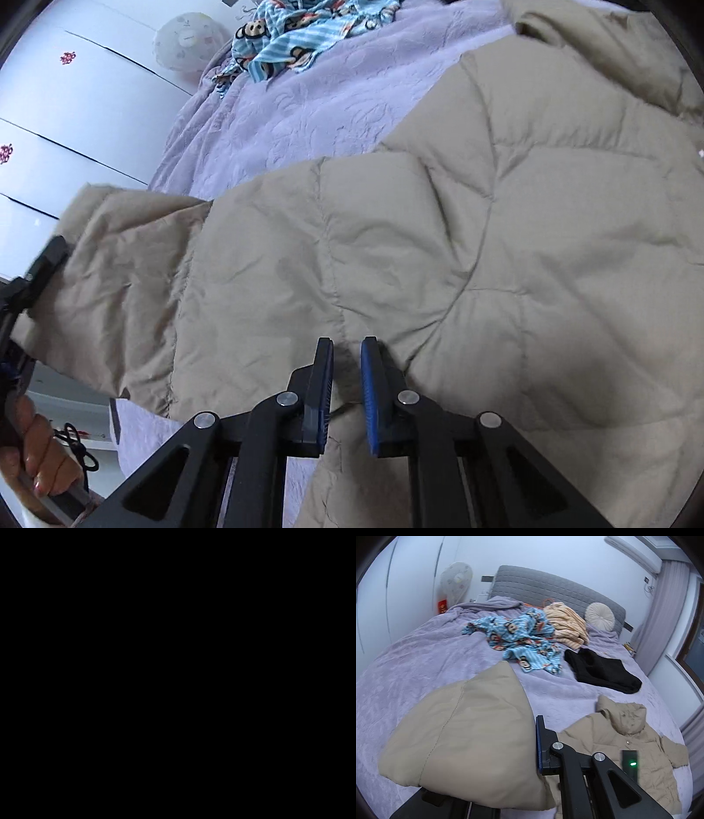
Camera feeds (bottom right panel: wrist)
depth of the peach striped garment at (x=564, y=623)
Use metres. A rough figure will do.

about 0.79 m

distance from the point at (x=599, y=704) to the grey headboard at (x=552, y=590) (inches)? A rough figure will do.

about 51 in

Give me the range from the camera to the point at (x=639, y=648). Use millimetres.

about 1415 mm

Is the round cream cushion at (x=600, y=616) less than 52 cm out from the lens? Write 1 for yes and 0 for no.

0

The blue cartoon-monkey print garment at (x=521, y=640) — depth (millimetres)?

about 540 mm

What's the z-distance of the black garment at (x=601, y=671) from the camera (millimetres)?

about 532 mm

